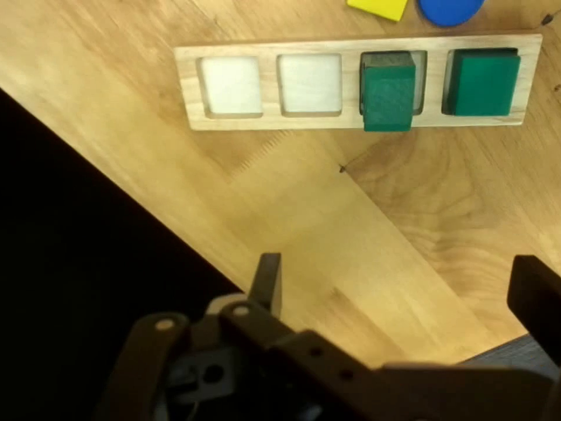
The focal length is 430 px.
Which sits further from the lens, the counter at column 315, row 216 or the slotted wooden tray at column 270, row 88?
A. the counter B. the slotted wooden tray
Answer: A. the counter
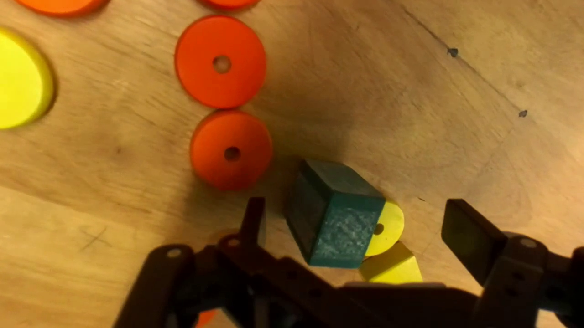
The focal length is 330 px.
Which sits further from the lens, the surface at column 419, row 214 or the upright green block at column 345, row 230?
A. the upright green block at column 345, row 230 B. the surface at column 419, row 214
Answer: B. the surface at column 419, row 214
